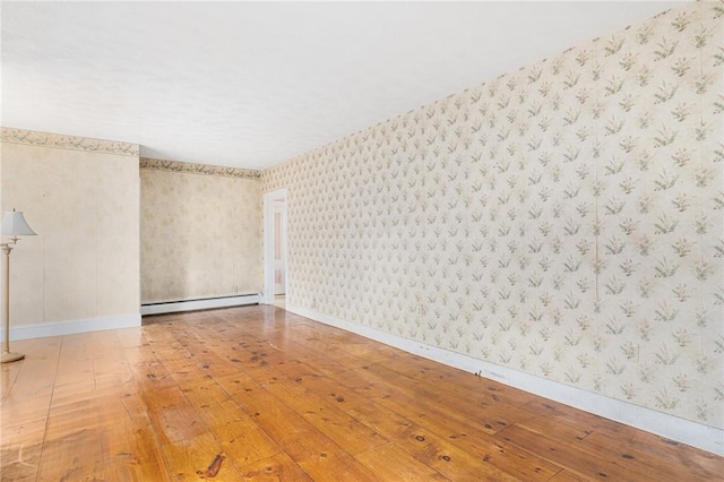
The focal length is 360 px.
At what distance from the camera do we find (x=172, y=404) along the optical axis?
2744 mm

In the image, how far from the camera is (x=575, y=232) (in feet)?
8.74

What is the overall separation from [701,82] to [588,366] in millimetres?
1969

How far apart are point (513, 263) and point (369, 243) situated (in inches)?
78.7

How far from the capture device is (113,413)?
262 cm

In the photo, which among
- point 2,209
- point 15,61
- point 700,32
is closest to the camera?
point 700,32

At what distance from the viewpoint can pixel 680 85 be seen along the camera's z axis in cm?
222

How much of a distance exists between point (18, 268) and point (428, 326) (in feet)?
17.3

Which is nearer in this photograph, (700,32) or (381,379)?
(700,32)

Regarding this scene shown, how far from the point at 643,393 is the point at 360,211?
3387 mm

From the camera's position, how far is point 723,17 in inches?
81.7

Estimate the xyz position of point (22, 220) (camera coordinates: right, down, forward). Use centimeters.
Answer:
(-365, -22, 381)

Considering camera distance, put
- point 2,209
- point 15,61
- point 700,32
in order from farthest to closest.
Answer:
1. point 2,209
2. point 15,61
3. point 700,32

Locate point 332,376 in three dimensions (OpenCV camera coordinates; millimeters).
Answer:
(-283, 1275, 3354)

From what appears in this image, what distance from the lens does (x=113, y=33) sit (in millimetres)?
2471

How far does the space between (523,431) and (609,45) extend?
8.99ft

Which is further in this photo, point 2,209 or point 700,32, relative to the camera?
point 2,209

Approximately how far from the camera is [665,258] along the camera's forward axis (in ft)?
7.45

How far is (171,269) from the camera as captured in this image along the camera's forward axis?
650cm

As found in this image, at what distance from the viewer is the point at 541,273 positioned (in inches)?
113

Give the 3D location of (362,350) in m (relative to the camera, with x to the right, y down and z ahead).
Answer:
(0.01, 1.27, 4.14)

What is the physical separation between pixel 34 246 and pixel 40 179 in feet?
2.94
